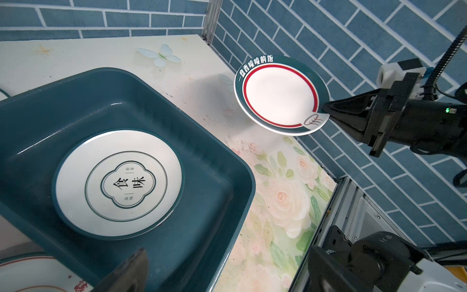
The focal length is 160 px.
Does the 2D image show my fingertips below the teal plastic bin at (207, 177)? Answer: yes
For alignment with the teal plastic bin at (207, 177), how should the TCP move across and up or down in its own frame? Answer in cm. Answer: 3.9 cm left, 10.0 cm down
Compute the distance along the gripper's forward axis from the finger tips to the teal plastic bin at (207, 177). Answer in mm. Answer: 236 mm
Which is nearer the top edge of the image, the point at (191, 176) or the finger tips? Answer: the point at (191, 176)
